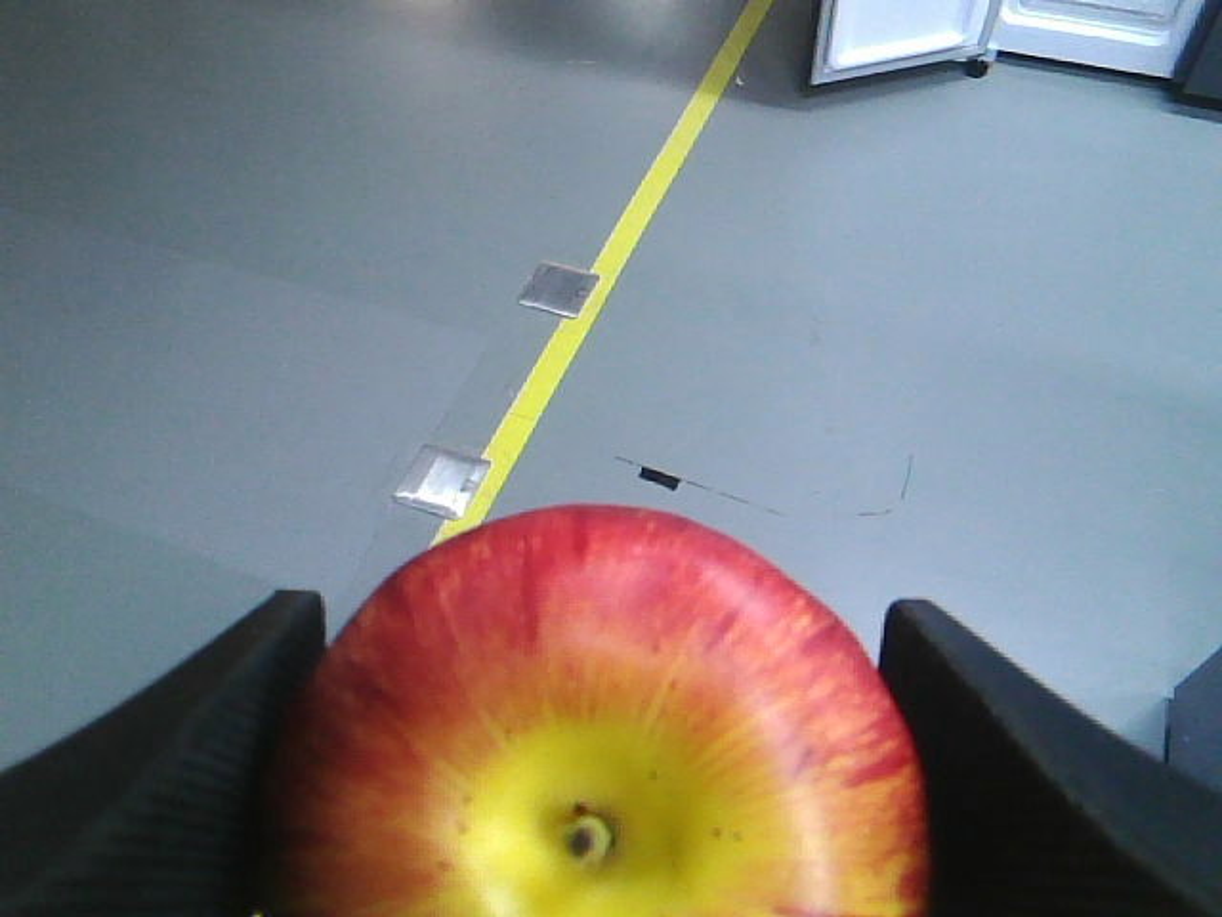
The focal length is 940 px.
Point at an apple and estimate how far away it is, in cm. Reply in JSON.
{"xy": [587, 711], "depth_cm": 10.0}
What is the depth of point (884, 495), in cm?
137.6
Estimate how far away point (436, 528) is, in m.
1.39
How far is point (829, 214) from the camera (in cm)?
174.3
